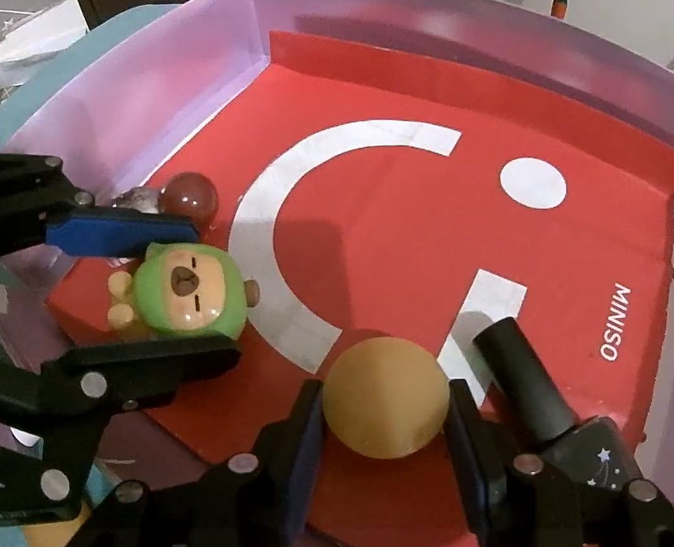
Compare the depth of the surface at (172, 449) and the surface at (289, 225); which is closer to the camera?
the surface at (172, 449)
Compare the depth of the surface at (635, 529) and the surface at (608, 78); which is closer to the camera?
the surface at (635, 529)
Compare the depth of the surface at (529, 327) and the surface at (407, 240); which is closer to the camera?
the surface at (529, 327)
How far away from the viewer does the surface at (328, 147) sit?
roughly 191 millimeters
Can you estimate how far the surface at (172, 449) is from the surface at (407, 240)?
roughly 123 millimeters
